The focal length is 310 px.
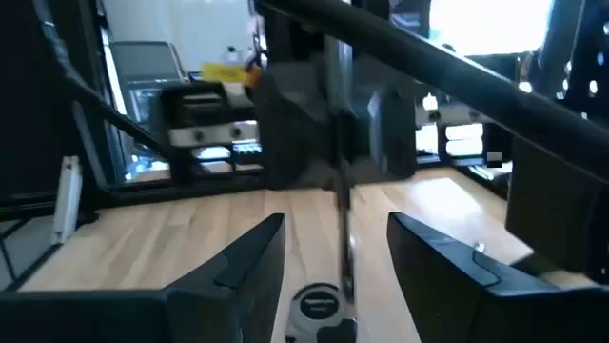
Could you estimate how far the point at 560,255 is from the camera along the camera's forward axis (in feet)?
0.85

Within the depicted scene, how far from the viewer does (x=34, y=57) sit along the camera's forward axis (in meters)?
0.48

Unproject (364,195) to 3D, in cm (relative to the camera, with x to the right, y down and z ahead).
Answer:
(10.2, 4.4, 57.6)

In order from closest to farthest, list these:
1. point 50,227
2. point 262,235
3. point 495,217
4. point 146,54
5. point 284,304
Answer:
1. point 262,235
2. point 284,304
3. point 495,217
4. point 50,227
5. point 146,54

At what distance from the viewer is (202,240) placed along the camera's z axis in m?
0.47

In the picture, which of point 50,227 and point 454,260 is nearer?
point 454,260

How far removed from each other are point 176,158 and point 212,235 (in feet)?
1.10

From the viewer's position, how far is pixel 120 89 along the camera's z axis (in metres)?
2.31

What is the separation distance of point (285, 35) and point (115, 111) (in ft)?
1.60

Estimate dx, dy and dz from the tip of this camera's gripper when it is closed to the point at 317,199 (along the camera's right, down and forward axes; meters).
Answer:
(0.003, 0.032, 0.460)

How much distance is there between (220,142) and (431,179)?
21.44 inches

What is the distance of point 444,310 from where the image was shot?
0.07 metres

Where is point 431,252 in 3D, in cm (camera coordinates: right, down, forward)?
(3.0, 2.0, 7.5)

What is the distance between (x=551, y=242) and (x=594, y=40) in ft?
0.64

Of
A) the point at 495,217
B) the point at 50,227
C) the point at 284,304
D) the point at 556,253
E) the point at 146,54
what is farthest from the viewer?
the point at 146,54

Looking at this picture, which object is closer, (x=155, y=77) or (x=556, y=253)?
(x=556, y=253)

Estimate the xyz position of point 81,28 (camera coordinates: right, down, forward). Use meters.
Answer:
(-1.474, -0.925, 1.964)

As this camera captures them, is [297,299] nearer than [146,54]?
Yes

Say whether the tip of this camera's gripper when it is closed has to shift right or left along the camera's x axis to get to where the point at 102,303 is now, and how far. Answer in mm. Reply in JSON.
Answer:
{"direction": "left", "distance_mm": 34}

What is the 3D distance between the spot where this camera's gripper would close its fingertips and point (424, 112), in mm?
80

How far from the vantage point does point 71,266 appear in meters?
0.42

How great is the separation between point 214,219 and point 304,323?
29.6cm

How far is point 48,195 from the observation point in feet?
1.95

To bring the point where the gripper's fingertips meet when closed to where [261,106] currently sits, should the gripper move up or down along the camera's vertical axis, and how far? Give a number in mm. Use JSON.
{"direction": "up", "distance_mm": 48}

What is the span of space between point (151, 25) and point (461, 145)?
2.71 metres

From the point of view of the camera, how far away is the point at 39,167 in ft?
1.86

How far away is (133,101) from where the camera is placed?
2.35 m
